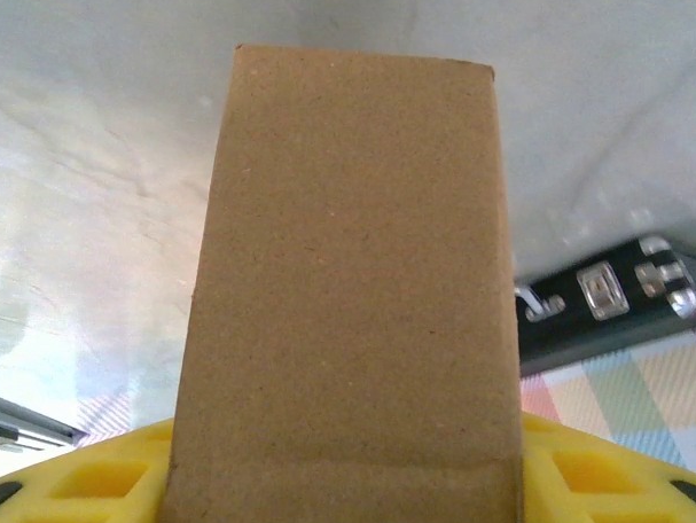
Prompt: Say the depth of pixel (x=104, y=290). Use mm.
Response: 236

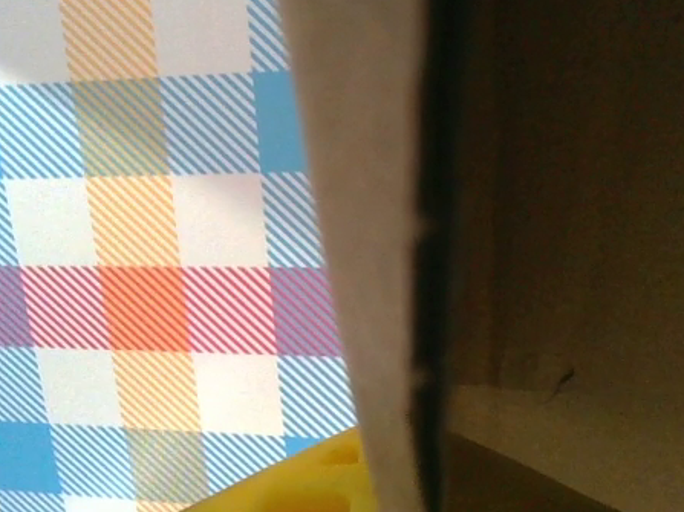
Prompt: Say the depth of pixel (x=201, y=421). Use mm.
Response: 623

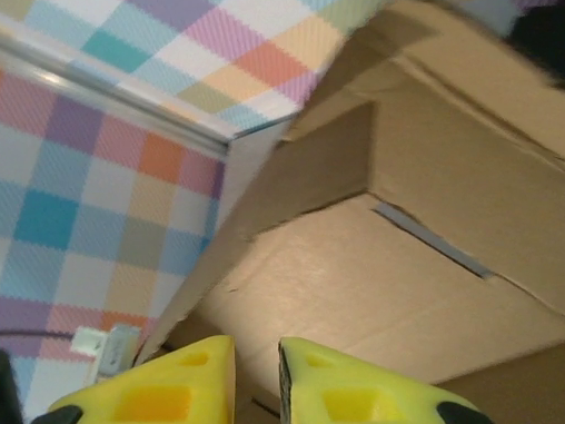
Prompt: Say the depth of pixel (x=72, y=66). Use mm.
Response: 714

